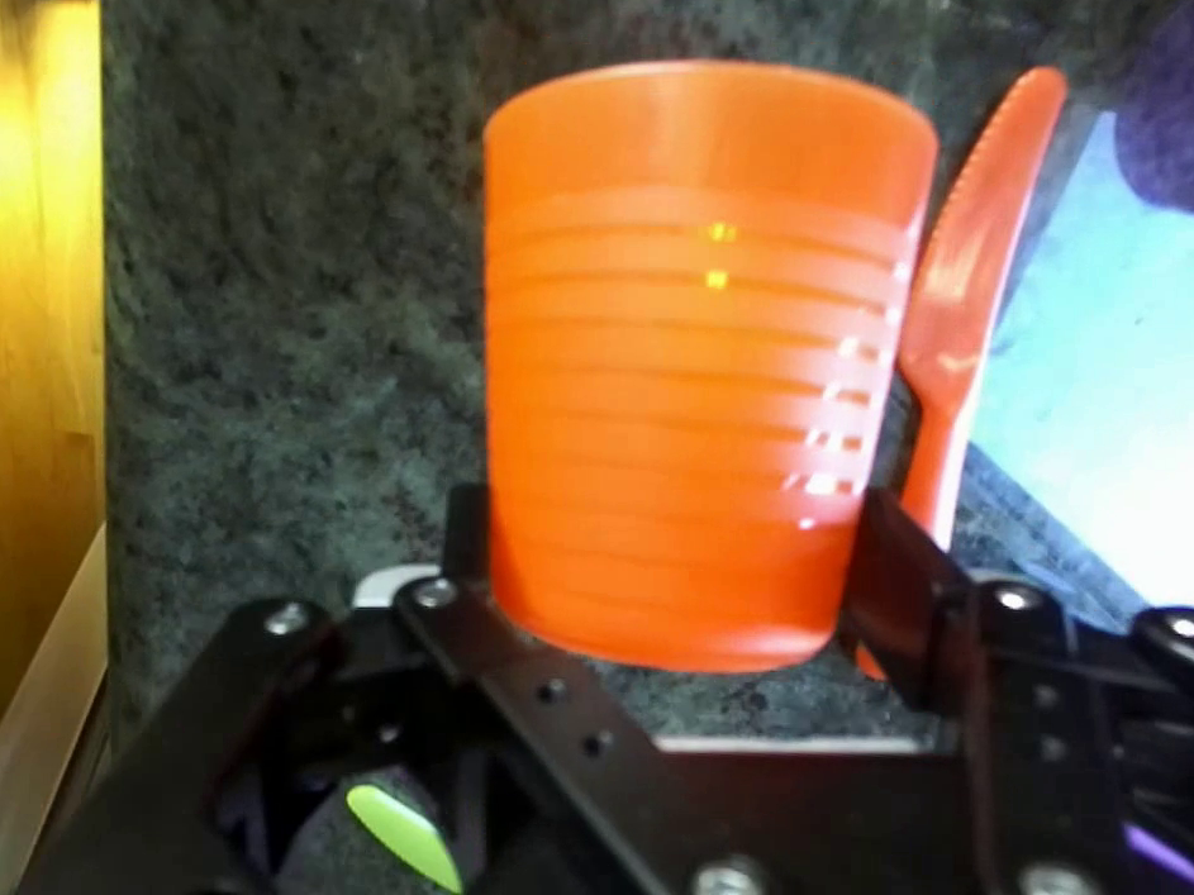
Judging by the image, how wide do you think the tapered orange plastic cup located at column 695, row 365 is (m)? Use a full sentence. To fit around the tapered orange plastic cup located at column 695, row 365, the fingers should spread 0.063 metres.
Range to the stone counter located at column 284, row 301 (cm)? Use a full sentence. From where the picture was taken, the stone counter located at column 284, row 301 is about 21.4 centimetres away.
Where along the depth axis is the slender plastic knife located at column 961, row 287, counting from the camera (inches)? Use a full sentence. The slender plastic knife located at column 961, row 287 appears at a camera distance of 8.7 inches.
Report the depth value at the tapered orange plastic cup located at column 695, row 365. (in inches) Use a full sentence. Looking through the camera, the tapered orange plastic cup located at column 695, row 365 is about 5.0 inches away.
